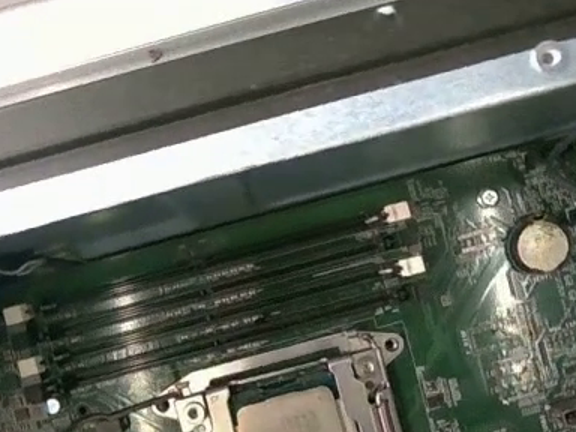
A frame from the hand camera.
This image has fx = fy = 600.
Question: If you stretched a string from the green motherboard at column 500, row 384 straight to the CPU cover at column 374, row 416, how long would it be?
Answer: Around 0.053 metres, point to point.

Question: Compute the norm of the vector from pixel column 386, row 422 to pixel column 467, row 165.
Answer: Approximately 0.106 metres.

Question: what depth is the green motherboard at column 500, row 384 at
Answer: It's 0.233 metres away.

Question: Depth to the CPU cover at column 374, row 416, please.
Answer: Roughly 0.225 metres.

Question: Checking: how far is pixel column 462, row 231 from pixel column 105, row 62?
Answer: Roughly 0.170 metres.

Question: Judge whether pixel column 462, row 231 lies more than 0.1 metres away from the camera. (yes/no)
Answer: Yes.

